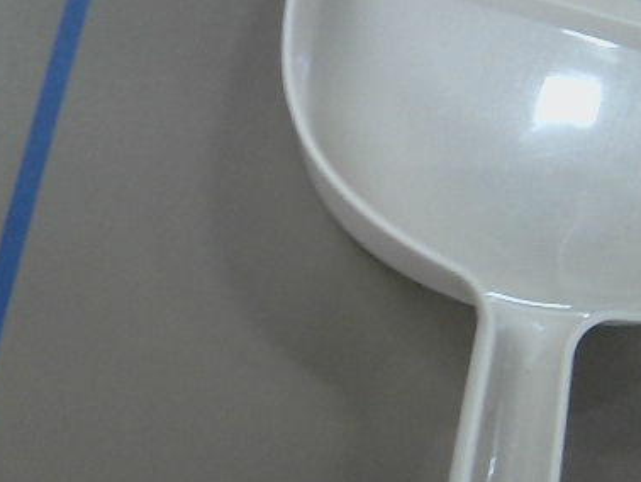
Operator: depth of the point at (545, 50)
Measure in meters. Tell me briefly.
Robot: Measured from the camera, the point at (545, 50) is 0.357m away.
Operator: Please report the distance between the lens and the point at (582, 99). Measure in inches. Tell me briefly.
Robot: The z-distance from the camera to the point at (582, 99) is 13.9in.
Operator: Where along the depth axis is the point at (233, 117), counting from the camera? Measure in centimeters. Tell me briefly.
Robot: Along the camera's viewing axis, the point at (233, 117) is 33.9cm out.
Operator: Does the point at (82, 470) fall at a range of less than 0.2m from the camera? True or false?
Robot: false
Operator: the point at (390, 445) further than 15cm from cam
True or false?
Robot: true
